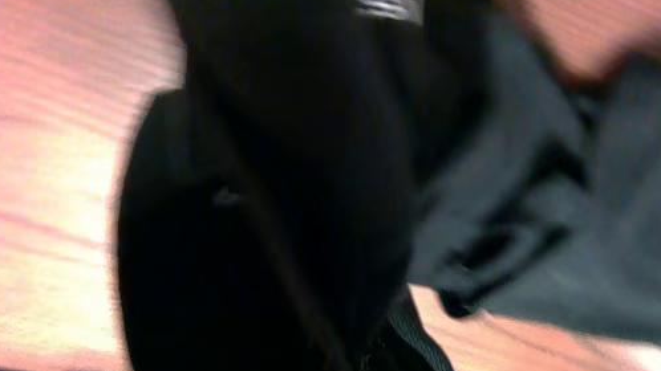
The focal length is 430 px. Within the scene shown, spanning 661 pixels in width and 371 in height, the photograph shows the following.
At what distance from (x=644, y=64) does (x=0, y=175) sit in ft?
1.18

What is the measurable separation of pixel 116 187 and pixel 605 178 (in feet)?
0.92

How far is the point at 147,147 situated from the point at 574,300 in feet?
0.91

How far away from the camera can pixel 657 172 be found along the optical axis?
0.24 m

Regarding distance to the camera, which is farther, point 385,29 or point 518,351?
point 518,351

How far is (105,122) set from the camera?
0.24 metres

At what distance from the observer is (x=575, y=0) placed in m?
0.21

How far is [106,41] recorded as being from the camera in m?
0.22

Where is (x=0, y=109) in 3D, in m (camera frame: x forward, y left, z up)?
(0.232, 0.172, 0.040)

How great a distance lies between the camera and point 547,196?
0.24 m

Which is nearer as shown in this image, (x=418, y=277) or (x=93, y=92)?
(x=93, y=92)

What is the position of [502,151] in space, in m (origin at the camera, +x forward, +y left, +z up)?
(0.235, -0.095, 0.019)

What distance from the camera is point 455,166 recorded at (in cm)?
23.5

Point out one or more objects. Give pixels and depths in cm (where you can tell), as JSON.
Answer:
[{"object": "black fabric", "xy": [317, 194]}, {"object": "white logo", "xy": [388, 4], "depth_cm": 20.9}]

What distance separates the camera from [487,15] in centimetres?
21.3

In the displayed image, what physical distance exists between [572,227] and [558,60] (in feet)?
0.32

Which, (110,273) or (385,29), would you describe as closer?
(385,29)

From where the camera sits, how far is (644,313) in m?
0.28
